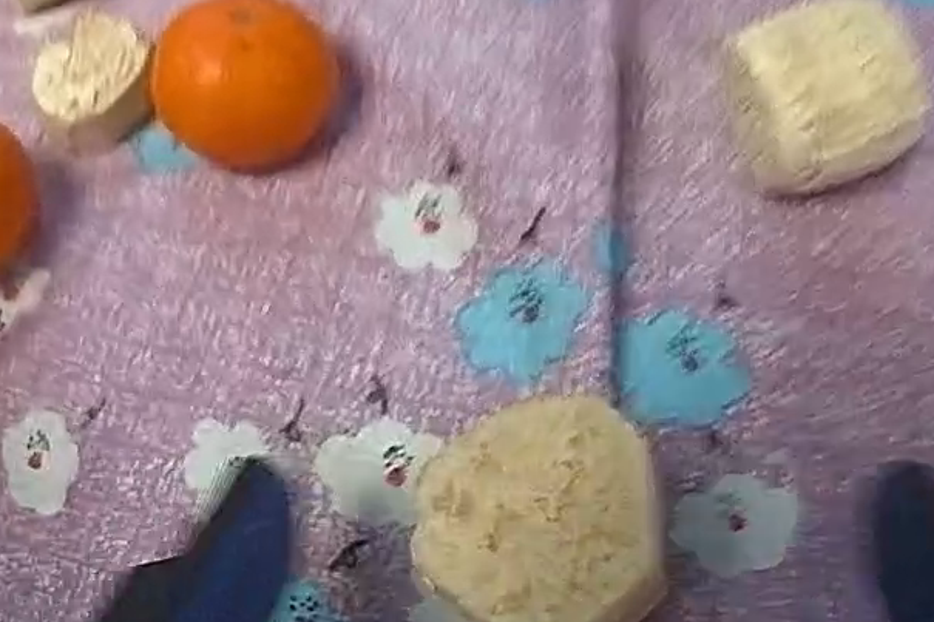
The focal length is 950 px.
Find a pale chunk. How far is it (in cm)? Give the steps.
Pixel: (541, 528)
Opposite edges: (410, 536), (665, 530)
Size in the image = √((665 - 410)² + (536 - 530)²) = 255 px
Actual size ≈ 2.9 cm
Depth = focal length × actual size / size in the image = 950 × 2.9 / 255 = 10.8 cm
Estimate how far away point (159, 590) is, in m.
0.081
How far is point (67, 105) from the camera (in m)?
0.172
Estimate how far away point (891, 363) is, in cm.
14.9
